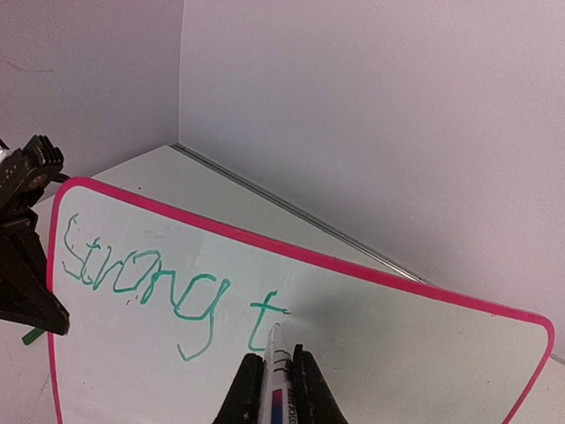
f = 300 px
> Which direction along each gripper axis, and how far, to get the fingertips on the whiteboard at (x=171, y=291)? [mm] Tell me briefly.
Move 64 mm left, 29 mm down and 69 mm forward.
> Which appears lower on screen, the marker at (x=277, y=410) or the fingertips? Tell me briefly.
In the photo, the marker at (x=277, y=410) appears lower than the fingertips.
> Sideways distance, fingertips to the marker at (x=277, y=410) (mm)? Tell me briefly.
2 mm left or so.
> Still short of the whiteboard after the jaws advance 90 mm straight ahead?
no
